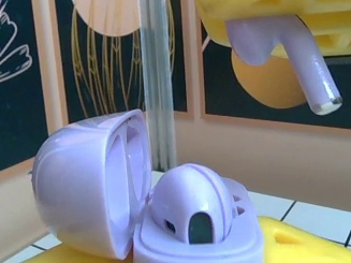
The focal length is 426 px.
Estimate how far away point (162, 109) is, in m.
0.887
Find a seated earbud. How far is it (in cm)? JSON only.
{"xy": [192, 212], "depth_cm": 6.0}
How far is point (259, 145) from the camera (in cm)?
80.7
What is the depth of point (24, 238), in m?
0.633
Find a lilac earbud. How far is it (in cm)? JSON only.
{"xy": [315, 70], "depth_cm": 8.8}
